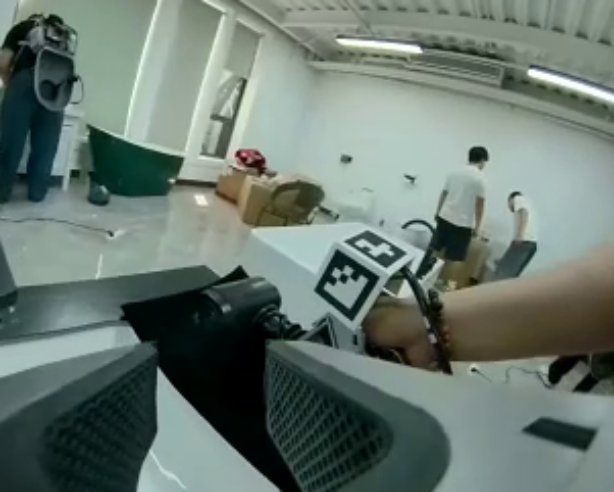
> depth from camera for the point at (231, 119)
180.7 in.
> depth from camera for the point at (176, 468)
9.8 in.
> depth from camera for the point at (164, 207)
118.9 in.
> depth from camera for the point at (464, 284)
164.9 in.
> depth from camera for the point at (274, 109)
195.0 in.
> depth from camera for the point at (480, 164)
142.1 in.
